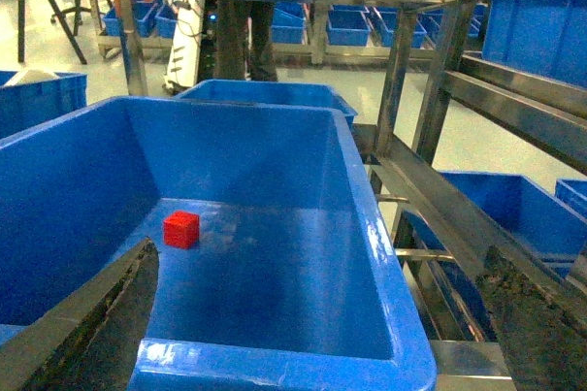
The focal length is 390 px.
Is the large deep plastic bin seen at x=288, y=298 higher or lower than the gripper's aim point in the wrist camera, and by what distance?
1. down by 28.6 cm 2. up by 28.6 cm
1.

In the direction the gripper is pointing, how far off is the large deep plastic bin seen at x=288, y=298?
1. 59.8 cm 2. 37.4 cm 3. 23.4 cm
3.

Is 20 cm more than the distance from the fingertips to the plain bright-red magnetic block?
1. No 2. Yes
1.

